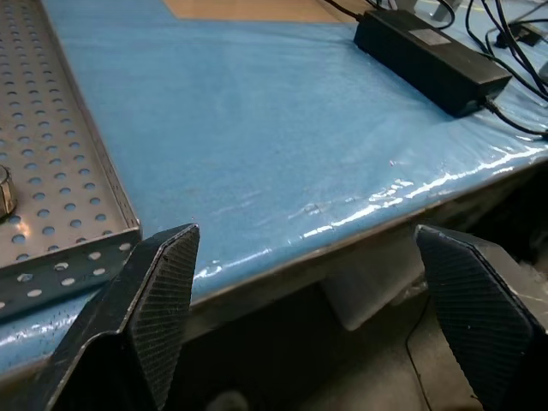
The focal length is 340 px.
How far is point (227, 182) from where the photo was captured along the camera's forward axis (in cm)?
24.4

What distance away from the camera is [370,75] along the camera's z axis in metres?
0.425

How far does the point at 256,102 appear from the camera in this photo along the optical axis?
328 mm

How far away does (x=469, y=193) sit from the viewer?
0.319m

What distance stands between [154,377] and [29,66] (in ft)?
0.939

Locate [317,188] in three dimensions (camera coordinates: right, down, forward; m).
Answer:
(0.037, -0.013, 0.262)

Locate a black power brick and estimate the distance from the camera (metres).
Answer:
(433, 63), 0.402 metres

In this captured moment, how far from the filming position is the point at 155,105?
286mm

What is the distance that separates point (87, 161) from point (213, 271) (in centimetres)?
10.8

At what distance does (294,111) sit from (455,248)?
26.9cm

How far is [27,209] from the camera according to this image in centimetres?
18.5

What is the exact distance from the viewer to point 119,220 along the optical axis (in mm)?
192

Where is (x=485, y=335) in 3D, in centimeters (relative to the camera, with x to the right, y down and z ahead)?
(4.6, 2.8, 7.1)

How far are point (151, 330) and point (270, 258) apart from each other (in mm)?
146

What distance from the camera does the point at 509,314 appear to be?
0.065 meters

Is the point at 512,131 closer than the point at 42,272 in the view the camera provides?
No

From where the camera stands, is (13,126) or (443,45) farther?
(443,45)

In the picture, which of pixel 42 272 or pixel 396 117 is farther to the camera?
pixel 396 117
